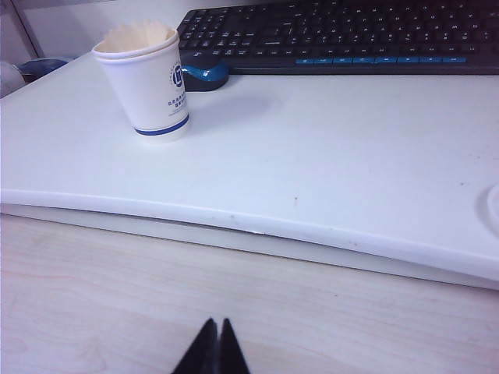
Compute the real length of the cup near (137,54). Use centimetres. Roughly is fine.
11 centimetres
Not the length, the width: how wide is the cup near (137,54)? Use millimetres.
62 millimetres
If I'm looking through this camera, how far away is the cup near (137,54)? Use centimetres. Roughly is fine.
29 centimetres
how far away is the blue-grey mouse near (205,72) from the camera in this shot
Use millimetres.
424 millimetres
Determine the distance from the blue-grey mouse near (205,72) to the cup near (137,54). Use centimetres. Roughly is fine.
14 centimetres
